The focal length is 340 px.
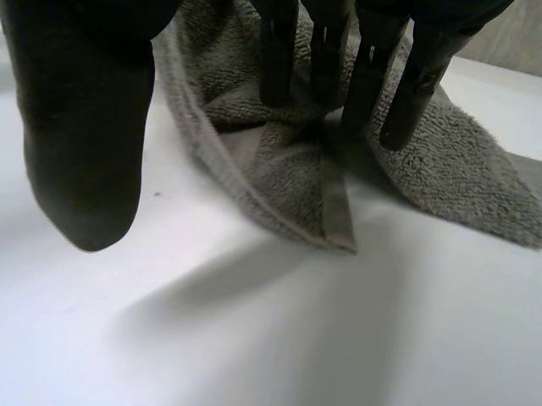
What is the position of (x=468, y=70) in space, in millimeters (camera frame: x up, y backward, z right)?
(218, -556, 338)

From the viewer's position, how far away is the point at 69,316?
0.168 metres

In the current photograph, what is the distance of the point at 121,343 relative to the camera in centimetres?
16.0

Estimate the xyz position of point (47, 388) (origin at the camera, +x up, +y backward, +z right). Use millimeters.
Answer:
(-83, -146, -97)

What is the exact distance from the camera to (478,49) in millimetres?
617

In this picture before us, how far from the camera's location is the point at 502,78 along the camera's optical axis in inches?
21.33

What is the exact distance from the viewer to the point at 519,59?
0.581 m

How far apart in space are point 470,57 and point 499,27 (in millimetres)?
60

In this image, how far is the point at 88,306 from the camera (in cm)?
17.3

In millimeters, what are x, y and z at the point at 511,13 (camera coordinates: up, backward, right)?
(319, -567, 417)

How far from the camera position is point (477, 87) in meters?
0.484

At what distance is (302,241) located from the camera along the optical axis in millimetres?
206

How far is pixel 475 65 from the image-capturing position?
59.6 centimetres
